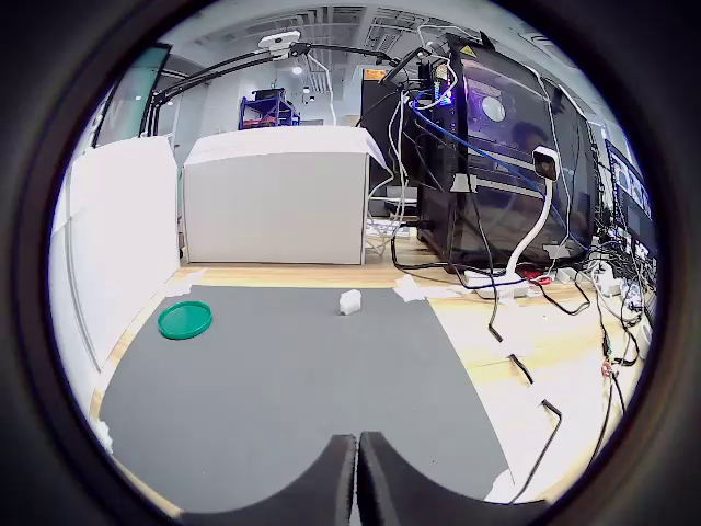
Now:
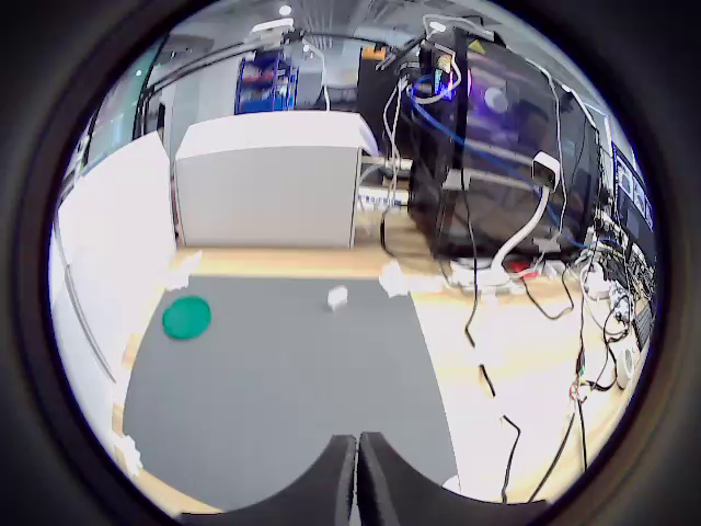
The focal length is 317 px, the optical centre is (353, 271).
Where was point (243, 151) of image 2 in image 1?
[251, 161]
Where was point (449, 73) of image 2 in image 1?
[447, 80]
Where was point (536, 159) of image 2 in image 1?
[536, 150]
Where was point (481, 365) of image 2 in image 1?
[511, 355]
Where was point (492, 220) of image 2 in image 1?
[501, 232]
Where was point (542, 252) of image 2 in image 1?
[553, 259]
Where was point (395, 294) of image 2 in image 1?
[412, 299]
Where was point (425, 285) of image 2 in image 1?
[441, 293]
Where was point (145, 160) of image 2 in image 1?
[151, 157]
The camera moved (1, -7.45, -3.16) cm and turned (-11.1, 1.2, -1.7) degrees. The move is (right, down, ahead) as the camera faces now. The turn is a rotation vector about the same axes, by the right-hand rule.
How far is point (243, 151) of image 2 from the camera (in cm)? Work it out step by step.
Match in image 1: (251, 161)
Lens distortion: too large to triangulate
Depth by eye ~ 43.8 cm
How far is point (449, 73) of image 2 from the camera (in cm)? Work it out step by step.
Match in image 1: (447, 80)
Lens distortion: too large to triangulate
Depth by eye ~ 37.7 cm
